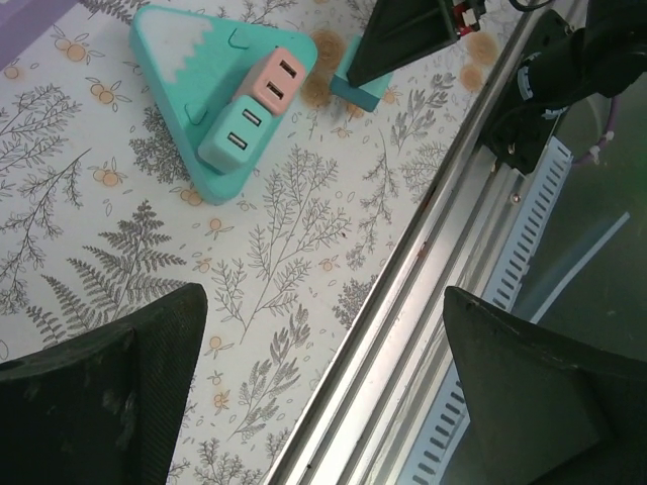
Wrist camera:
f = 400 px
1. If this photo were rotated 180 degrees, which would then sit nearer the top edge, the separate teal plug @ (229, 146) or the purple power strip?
the separate teal plug
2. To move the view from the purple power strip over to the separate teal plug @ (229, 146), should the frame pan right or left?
right
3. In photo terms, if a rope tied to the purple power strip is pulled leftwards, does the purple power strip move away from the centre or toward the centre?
away from the centre
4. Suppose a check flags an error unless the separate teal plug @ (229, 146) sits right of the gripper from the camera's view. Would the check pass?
no
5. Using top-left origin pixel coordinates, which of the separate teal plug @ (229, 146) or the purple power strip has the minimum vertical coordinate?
the purple power strip
